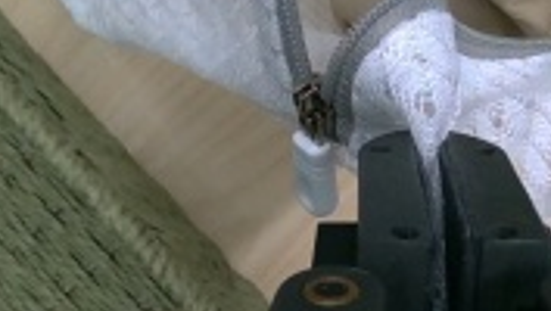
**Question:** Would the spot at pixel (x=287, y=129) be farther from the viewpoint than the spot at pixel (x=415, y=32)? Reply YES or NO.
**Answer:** YES.

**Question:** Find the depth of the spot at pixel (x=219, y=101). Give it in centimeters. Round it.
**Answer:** Roughly 29cm.

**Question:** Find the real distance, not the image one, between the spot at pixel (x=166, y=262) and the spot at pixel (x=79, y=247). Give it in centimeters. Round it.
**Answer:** Roughly 13cm.

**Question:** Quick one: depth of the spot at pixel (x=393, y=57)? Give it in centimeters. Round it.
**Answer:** Roughly 14cm.

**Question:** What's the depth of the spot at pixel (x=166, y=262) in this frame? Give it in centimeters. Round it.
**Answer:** Roughly 16cm.

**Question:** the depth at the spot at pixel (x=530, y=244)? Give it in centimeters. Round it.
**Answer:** Roughly 8cm.

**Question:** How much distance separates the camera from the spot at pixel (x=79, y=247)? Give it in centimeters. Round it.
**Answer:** Roughly 28cm.

